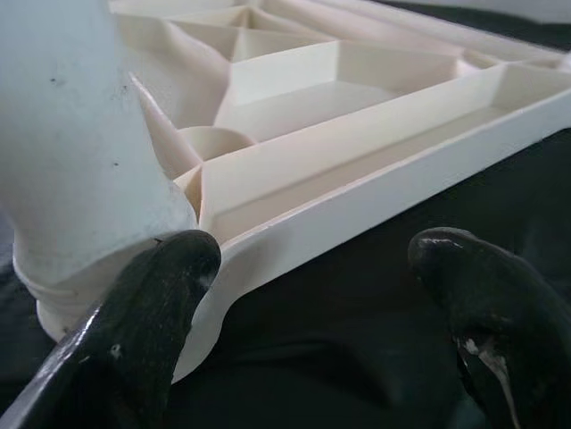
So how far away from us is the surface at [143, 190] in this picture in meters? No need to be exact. 0.08 meters
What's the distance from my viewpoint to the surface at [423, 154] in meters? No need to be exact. 0.14 meters
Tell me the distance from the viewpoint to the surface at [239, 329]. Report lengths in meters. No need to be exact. 0.13 meters
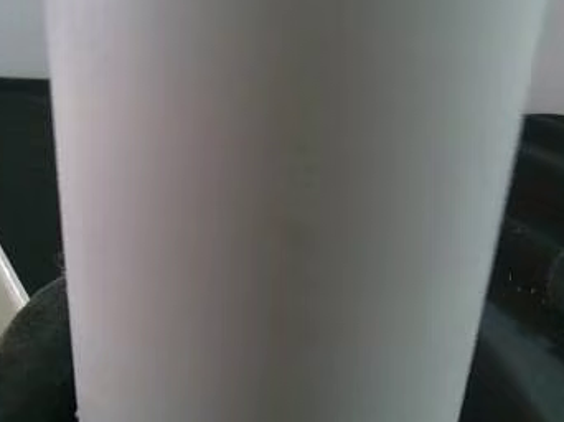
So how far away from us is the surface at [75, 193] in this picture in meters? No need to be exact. 0.06 meters
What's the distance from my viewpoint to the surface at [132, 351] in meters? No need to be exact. 0.06 meters
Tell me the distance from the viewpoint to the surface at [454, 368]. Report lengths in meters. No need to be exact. 0.06 meters
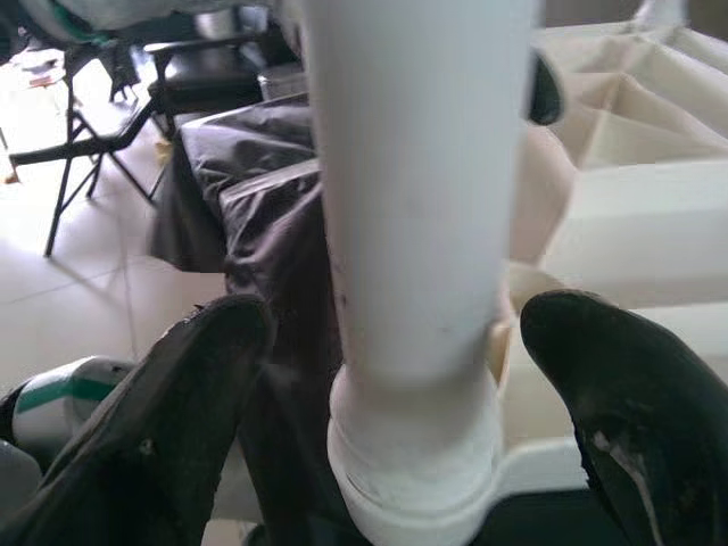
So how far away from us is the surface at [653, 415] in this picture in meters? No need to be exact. 0.06 meters
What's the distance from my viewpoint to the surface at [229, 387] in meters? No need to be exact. 0.08 meters
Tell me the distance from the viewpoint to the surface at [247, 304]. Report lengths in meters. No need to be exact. 0.09 meters
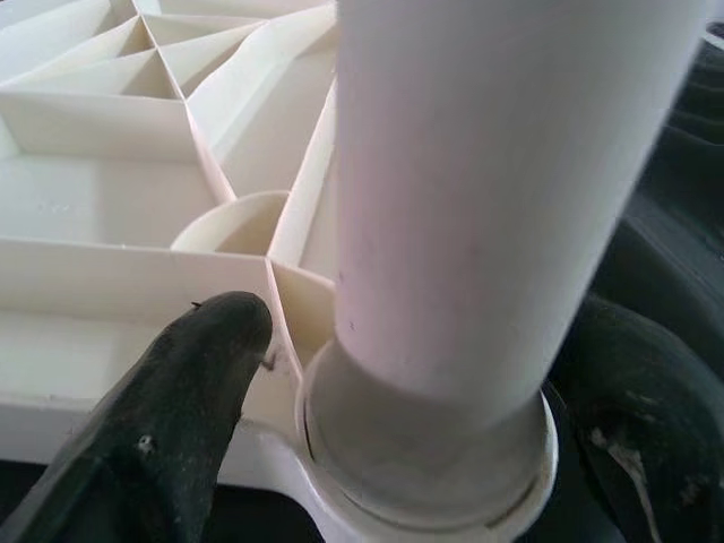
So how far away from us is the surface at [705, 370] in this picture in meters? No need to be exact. 0.06 meters
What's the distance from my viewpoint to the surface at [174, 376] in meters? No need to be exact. 0.07 meters
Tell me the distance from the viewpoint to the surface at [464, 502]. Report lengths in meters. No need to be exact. 0.07 meters
